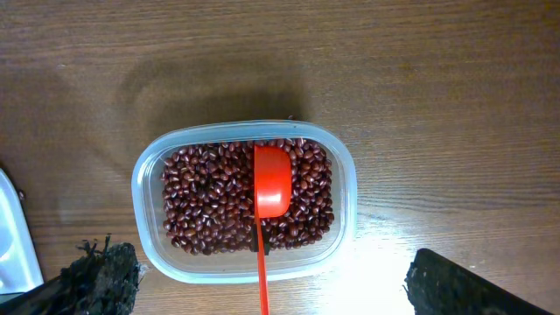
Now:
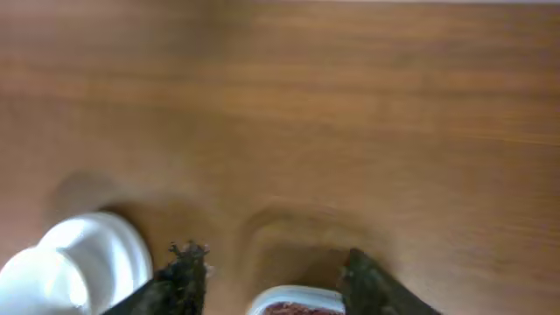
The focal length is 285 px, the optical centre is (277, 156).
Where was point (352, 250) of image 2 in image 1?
[254, 88]
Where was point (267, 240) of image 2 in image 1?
[153, 103]
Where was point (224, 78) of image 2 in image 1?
out of view
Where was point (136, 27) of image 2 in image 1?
out of view
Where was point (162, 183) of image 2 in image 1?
out of view
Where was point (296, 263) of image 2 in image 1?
[195, 121]
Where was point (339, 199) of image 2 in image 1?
[227, 29]
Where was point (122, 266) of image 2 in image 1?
out of view
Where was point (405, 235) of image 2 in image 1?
[309, 55]
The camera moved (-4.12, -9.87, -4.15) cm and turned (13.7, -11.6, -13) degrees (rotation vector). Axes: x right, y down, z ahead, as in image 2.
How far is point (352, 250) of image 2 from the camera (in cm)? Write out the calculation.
Match in image 1: (254, 88)
Lens distortion: small
Corrected for the turn = (254, 88) rotated by (-13.7, 11.6, 13) degrees = (320, 160)
Shift in y = 160 - 250 = -90 px
Pixels from centre = 160 - 156 = 4 px
Depth = (focal length * move down - pixels from centre * move ahead) / shift = (285 * (-9.87) - 4 * (-4.15)) / (-90) = (-2812.95 - (-16.6)) / (-90) = -2796.35 / (-90) = 31.1 cm
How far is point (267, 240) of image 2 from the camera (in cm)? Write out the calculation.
Match in image 1: (153, 103)
Lens distortion: small
Corrected for the turn = (153, 103) rotated by (-13.7, 11.6, 13) degrees = (225, 154)
Shift in y = 154 - 240 = -86 px
Pixels from centre = 154 - 156 = -2 px
Depth = (focal length * move down - pixels from centre * move ahead) / shift = (285 * (-9.87) - (-2) * (-4.15)) / (-86) = (-2812.95 - 8.3) / (-86) = -2821.25 / (-86) = 32.8 cm
